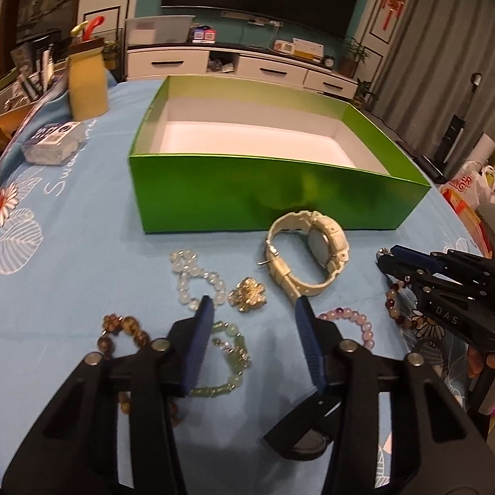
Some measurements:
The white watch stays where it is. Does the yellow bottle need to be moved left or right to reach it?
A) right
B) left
A

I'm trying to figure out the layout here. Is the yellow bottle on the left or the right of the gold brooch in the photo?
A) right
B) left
B

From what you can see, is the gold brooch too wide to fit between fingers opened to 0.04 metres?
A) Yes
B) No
B

